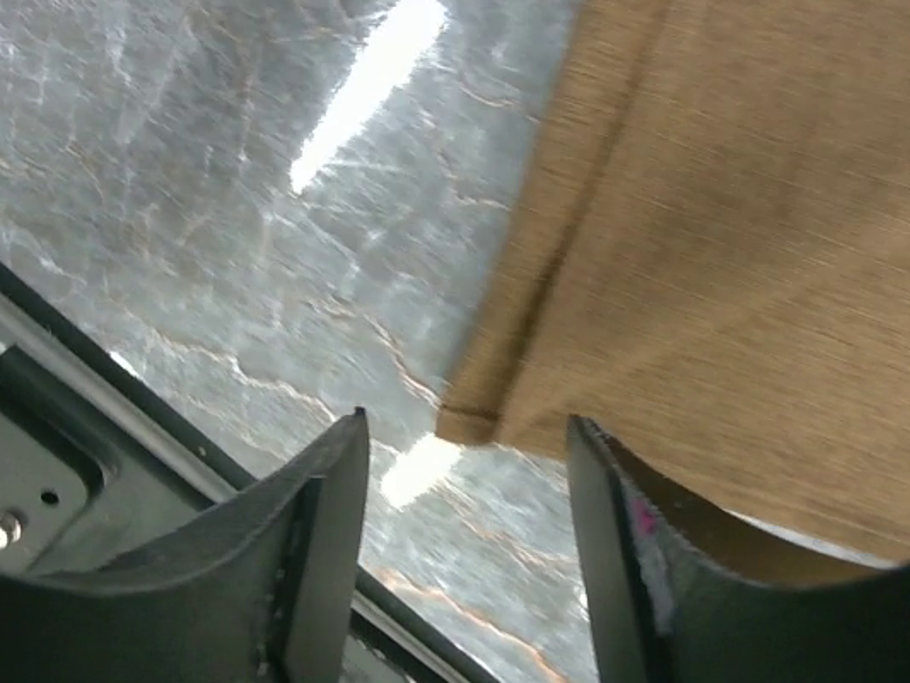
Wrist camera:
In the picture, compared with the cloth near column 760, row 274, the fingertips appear lower.
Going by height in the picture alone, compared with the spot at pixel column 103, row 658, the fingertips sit higher.
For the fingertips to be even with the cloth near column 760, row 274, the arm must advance 2.2 in.
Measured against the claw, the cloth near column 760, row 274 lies right.
